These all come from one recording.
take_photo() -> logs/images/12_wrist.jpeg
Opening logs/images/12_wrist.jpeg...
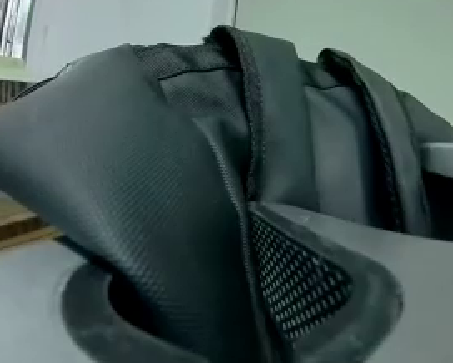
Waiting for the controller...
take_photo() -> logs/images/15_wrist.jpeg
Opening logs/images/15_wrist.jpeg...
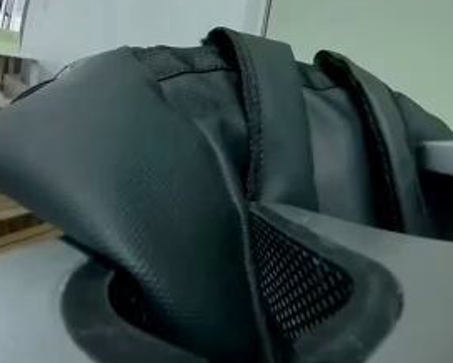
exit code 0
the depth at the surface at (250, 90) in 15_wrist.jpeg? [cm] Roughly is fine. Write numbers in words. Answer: twelve centimetres
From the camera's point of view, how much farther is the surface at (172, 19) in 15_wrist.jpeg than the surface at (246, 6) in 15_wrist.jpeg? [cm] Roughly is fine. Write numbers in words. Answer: seventeen centimetres
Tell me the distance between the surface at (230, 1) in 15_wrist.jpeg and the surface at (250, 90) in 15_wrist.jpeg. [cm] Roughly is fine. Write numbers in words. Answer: one hundred four centimetres
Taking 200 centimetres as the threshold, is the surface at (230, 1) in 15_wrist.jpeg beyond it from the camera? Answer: no
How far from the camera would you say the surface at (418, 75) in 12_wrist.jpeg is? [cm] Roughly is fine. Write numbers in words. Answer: ninety-three centimetres
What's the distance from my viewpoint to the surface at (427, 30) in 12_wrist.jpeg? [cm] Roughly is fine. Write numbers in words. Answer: eighty-four centimetres
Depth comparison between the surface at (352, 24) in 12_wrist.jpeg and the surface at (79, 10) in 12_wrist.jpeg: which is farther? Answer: the surface at (79, 10) in 12_wrist.jpeg
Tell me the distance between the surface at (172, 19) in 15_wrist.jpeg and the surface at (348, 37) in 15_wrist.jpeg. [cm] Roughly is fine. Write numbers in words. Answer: eighty-six centimetres
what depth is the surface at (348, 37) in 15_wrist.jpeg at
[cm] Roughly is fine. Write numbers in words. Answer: ninety-one centimetres
